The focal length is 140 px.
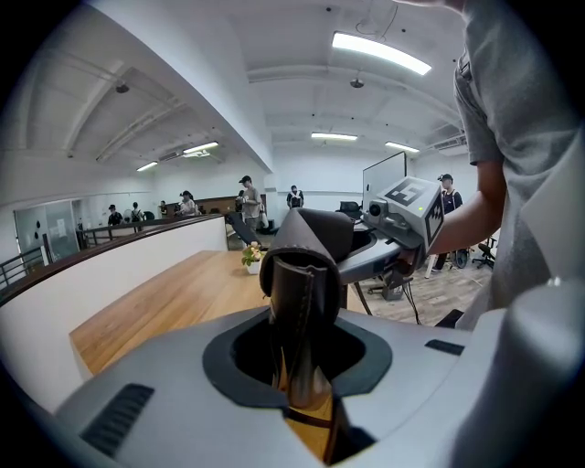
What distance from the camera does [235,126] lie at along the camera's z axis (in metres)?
1.557

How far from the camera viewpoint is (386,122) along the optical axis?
2.829m

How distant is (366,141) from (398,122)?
1.256 m

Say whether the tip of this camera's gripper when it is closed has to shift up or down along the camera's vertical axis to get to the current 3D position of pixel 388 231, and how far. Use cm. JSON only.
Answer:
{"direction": "up", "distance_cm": 5.7}

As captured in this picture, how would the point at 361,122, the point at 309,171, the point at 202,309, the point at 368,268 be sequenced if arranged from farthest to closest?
the point at 309,171 → the point at 361,122 → the point at 202,309 → the point at 368,268

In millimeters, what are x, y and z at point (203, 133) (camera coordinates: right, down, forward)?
(-2676, -3027, 3148)

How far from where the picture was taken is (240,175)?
4.699 metres

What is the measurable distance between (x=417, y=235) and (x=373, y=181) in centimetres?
232.5

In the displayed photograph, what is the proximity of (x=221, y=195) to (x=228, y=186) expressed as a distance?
45.8cm

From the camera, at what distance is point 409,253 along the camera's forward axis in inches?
5.67

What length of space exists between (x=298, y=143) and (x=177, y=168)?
16.657 ft

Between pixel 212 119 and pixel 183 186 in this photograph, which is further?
pixel 183 186

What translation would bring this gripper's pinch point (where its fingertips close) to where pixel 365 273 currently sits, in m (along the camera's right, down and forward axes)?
(0.075, -0.008, 0.035)

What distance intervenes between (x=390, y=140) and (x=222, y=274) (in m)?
5.870

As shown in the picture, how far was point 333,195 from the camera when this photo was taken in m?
4.586

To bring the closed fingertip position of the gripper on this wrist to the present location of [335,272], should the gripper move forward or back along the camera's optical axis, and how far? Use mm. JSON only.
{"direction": "back", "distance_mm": 48}

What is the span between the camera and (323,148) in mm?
4222

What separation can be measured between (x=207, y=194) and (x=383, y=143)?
6835 millimetres

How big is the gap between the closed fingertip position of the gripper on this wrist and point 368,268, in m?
0.086

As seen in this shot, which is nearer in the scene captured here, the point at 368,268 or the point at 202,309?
the point at 368,268

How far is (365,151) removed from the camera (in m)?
4.129

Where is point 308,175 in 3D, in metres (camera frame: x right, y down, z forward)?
(0.538, -2.020, 4.494)

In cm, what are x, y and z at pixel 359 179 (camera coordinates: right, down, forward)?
(234.5, -193.8, 437.1)

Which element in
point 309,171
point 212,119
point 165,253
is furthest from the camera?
point 309,171

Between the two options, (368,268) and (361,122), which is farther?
(361,122)

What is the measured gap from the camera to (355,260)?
0.470 feet

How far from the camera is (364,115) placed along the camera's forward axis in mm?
2747
